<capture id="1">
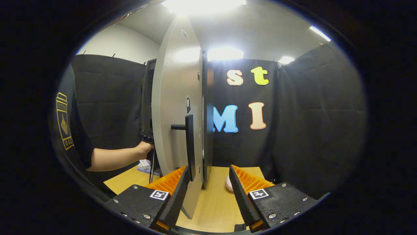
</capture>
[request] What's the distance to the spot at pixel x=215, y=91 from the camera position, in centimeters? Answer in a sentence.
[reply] The spot at pixel x=215, y=91 sits 105.9 centimeters from the camera.
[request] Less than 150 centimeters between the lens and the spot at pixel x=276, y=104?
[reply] Yes.
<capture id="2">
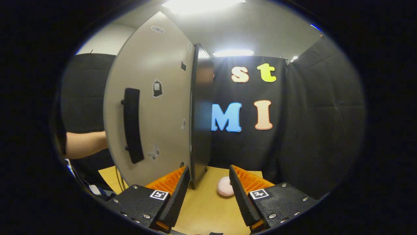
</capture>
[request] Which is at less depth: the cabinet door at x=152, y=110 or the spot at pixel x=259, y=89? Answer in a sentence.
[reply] Between the cabinet door at x=152, y=110 and the spot at pixel x=259, y=89, the one closer to the camera is the cabinet door at x=152, y=110.
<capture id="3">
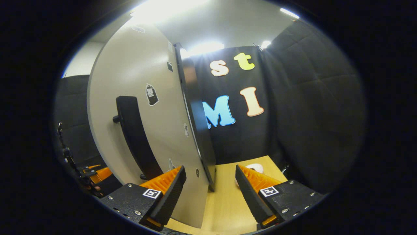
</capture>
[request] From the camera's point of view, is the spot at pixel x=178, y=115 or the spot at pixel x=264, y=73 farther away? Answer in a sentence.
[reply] Out of the spot at pixel x=264, y=73 and the spot at pixel x=178, y=115, the one further from the camera is the spot at pixel x=264, y=73.
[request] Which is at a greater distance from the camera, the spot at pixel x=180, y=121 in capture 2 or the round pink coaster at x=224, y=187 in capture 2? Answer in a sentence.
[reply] Comparing the round pink coaster at x=224, y=187 in capture 2 and the spot at pixel x=180, y=121 in capture 2, the more distant object is the round pink coaster at x=224, y=187 in capture 2.
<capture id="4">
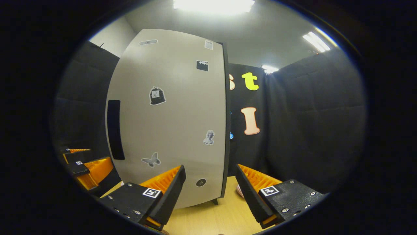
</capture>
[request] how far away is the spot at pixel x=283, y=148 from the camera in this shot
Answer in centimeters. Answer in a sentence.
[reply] Seen from the camera, the spot at pixel x=283, y=148 lies at a depth of 75.9 centimeters.
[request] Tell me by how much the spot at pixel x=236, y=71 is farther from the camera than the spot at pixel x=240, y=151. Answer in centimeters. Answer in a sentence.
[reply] How much farther the spot at pixel x=236, y=71 is than the spot at pixel x=240, y=151 from the camera: 24.8 centimeters.
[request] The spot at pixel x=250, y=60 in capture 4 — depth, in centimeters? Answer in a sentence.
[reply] The estimated depth of the spot at pixel x=250, y=60 in capture 4 from the camera is 118.5 centimeters.
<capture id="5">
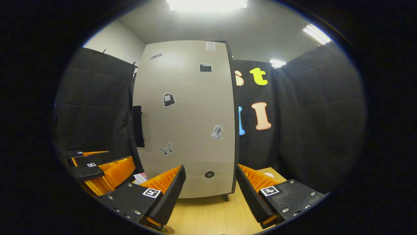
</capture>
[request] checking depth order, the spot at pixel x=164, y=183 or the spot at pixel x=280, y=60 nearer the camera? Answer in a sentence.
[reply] From the camera's viewpoint, the closer of the spot at pixel x=164, y=183 and the spot at pixel x=280, y=60 is the spot at pixel x=164, y=183.
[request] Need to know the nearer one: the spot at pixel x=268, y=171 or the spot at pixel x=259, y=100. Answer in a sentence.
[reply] Out of the spot at pixel x=268, y=171 and the spot at pixel x=259, y=100, closest to the camera is the spot at pixel x=268, y=171.
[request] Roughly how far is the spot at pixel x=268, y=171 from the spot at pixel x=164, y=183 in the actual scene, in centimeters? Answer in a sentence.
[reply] Measured in 3D, the distance from the spot at pixel x=268, y=171 to the spot at pixel x=164, y=183 is 88.4 centimeters.
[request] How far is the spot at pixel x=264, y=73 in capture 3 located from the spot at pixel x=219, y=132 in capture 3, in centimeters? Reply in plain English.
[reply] Straight-line distance, the spot at pixel x=264, y=73 in capture 3 to the spot at pixel x=219, y=132 in capture 3: 84.0 centimeters.
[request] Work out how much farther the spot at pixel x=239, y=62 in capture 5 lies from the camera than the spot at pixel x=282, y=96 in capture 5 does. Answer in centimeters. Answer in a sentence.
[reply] Behind the spot at pixel x=282, y=96 in capture 5, at a greater camera distance, sits the spot at pixel x=239, y=62 in capture 5, by 19.3 centimeters.
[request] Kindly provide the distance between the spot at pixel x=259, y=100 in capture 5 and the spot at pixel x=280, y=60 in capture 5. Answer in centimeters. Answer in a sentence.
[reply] The distance of the spot at pixel x=259, y=100 in capture 5 from the spot at pixel x=280, y=60 in capture 5 is about 82.9 centimeters.
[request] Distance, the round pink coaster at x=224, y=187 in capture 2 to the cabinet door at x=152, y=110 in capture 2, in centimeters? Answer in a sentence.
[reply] The cabinet door at x=152, y=110 in capture 2 lies at a distance from the round pink coaster at x=224, y=187 in capture 2 of about 53.6 centimeters.
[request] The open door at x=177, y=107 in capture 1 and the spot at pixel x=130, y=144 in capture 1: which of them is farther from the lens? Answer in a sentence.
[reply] Of the two, the open door at x=177, y=107 in capture 1 and the spot at pixel x=130, y=144 in capture 1, the farther is the spot at pixel x=130, y=144 in capture 1.
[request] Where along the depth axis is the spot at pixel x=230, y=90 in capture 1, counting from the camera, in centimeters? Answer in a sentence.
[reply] The estimated depth of the spot at pixel x=230, y=90 in capture 1 from the camera is 104.0 centimeters.
